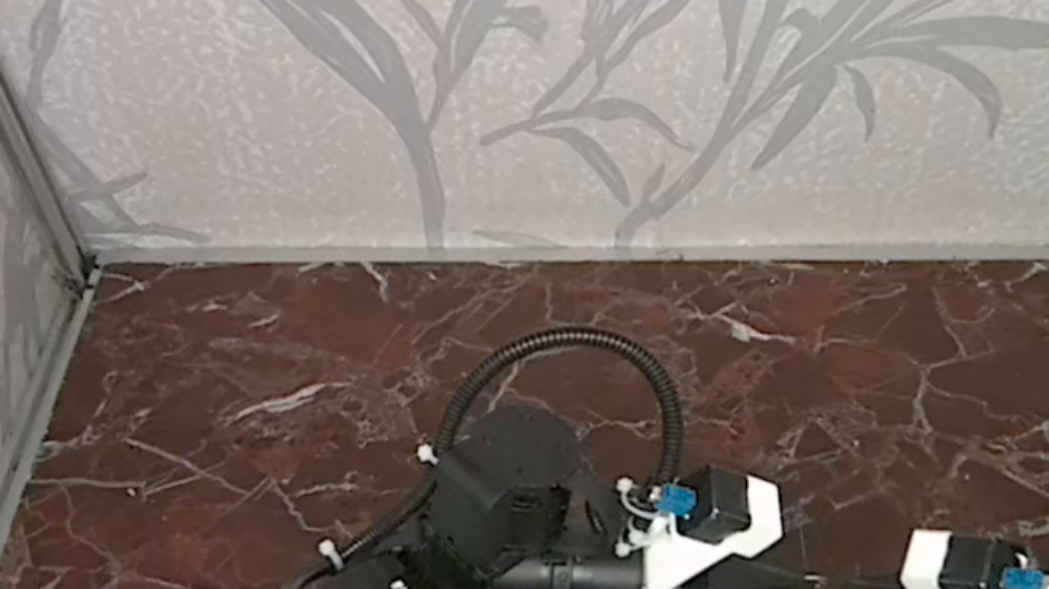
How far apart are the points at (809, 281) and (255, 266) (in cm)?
58.8
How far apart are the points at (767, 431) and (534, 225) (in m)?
0.346
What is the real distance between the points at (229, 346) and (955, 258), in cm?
77.3
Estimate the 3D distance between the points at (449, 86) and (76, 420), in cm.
47.8
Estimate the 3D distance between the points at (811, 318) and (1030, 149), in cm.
28.4
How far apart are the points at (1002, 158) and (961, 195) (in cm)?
5.7
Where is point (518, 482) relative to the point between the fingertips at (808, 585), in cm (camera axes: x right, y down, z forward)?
-16.3, -7.1, -10.6
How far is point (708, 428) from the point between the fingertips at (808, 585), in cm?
43.2
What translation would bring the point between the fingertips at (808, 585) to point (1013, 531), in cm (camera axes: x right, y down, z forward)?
25.1, 2.1, 35.1
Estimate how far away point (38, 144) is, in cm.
114.1
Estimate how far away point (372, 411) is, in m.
1.114
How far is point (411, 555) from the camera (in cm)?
63.2
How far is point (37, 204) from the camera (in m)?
1.164
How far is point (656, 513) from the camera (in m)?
0.592
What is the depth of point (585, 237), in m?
1.265
